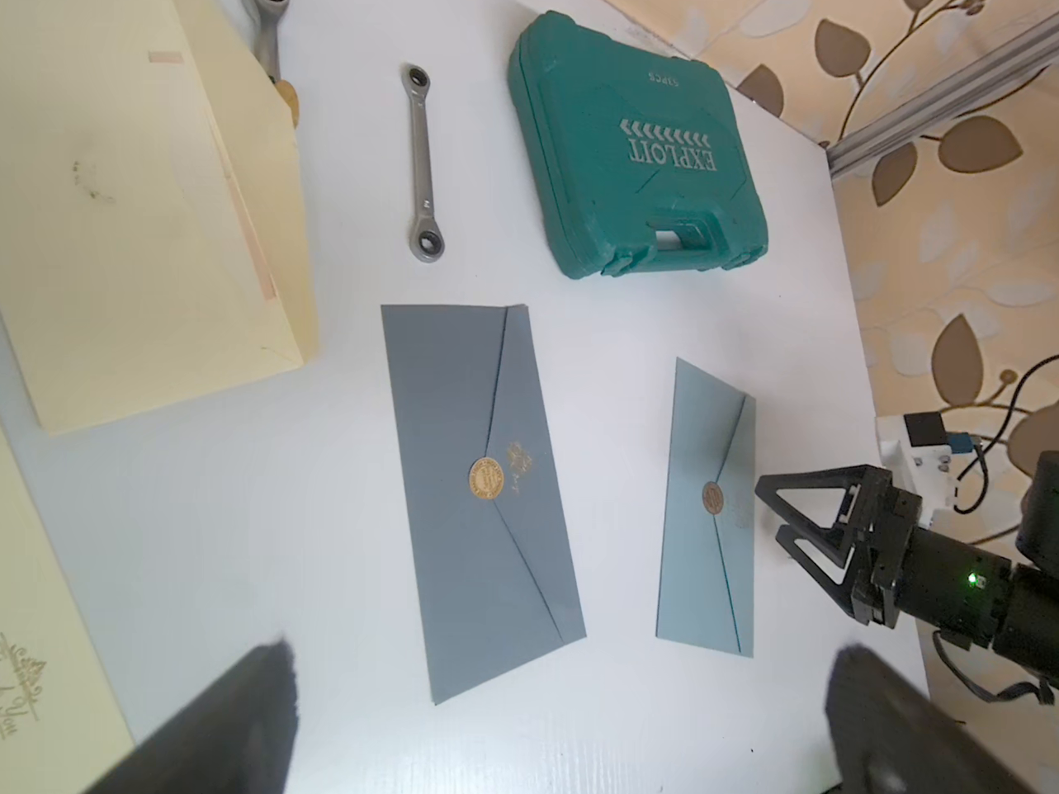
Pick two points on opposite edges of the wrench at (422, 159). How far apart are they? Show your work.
Actual size ≈ 14.4 cm
Edges: (418, 67), (428, 262)
Apparent size = sqrt((428 - 418)^2 + (262 - 67)^2) = 195 px
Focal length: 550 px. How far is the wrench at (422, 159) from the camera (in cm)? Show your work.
Distance = focal length * actual size / apparent size = 550 * 14.4 / 195 = 40.6 cm
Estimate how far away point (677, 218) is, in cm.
48.0
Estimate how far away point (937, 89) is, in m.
0.743
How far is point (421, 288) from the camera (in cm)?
36.5
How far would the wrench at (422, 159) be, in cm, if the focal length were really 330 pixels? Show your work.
Distance = focal length * actual size / apparent size = 330 * 14.4 / 195 = 24.4 cm
